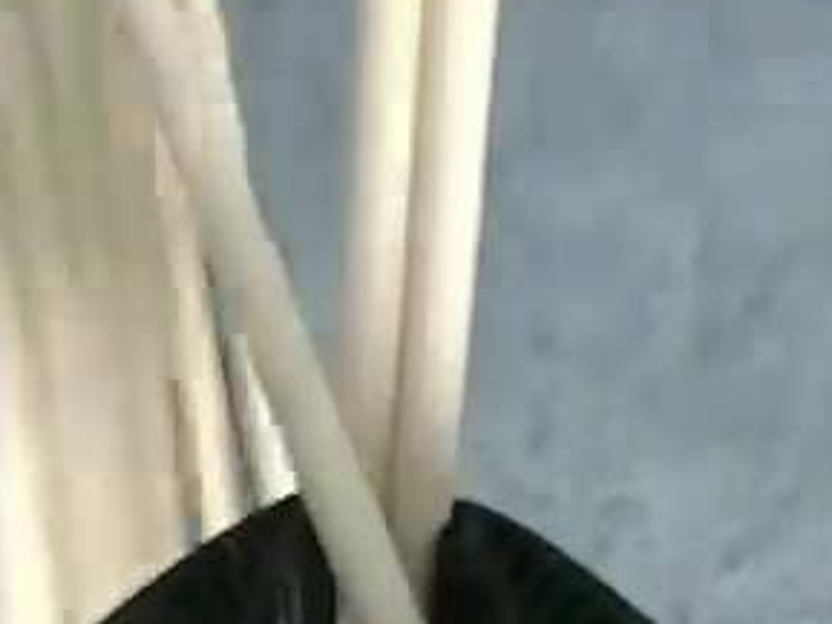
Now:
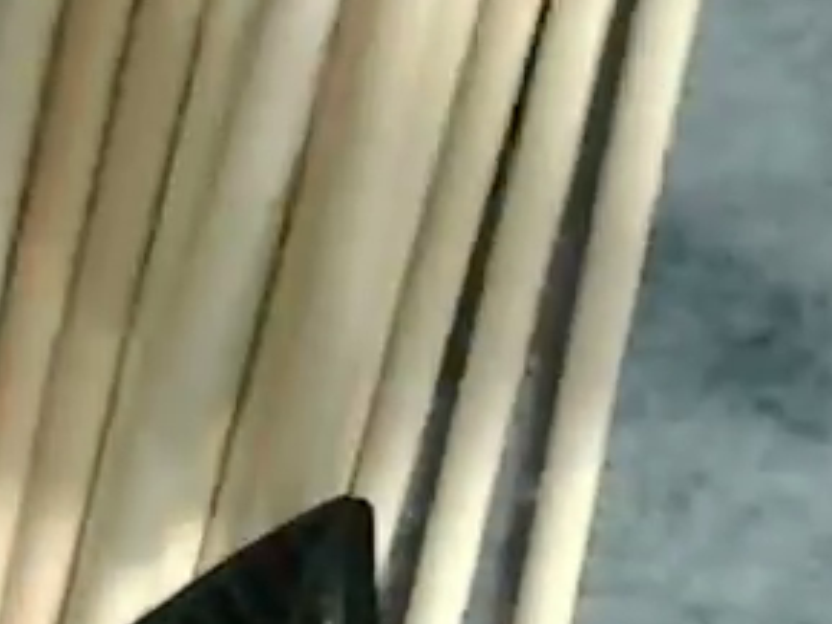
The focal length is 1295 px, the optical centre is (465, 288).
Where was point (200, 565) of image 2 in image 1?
out of view
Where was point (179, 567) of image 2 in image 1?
out of view
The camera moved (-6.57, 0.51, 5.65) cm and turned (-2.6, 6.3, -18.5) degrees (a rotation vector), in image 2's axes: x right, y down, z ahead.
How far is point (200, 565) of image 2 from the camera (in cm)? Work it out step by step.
Same point in image 1: out of view, so can't triangulate
Depth ≈ 13.0 cm
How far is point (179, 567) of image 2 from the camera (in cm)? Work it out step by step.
Same point in image 1: out of view, so can't triangulate
Depth ≈ 12.9 cm
